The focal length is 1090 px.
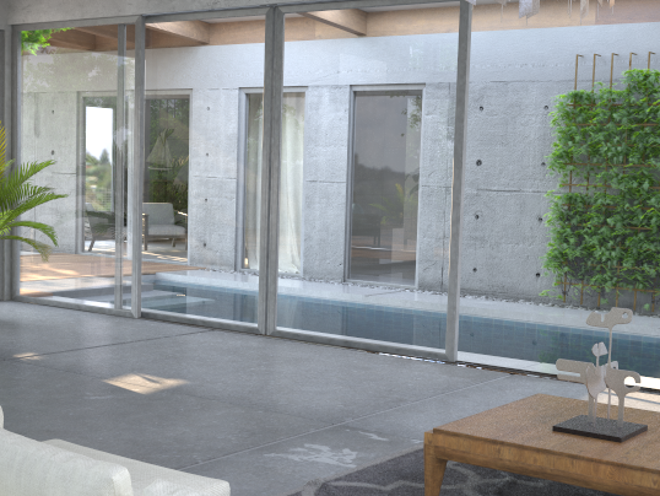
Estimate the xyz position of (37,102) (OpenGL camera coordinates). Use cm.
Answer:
(-285, 142, -1073)

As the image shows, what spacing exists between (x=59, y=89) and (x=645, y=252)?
20.2 feet

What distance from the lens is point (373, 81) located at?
849 cm

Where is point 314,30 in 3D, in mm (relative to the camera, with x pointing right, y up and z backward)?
(-121, 1750, -8811)

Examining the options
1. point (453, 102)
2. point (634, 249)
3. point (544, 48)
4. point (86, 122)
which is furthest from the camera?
point (544, 48)

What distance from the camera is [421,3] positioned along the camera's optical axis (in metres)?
8.21

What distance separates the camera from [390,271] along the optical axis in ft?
27.7

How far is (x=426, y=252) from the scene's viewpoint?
8.26m

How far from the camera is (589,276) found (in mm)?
11649

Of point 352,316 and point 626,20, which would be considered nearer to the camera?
point 352,316

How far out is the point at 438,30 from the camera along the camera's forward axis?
813 cm

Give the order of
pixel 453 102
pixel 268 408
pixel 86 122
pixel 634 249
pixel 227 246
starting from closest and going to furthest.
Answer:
pixel 268 408, pixel 453 102, pixel 227 246, pixel 86 122, pixel 634 249

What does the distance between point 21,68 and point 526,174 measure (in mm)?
5527

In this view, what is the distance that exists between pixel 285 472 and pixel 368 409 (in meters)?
1.47

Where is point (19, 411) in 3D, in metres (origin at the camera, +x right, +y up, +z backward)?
(-1.73, -0.91, -6.09)

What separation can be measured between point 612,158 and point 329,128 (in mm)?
4105

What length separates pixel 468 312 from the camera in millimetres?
11643

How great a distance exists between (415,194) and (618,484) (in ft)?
14.9

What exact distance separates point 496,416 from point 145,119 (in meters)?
6.11

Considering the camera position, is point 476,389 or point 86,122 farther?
point 86,122

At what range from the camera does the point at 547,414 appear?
4.78 metres

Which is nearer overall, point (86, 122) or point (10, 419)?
point (10, 419)

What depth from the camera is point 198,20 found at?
9551mm
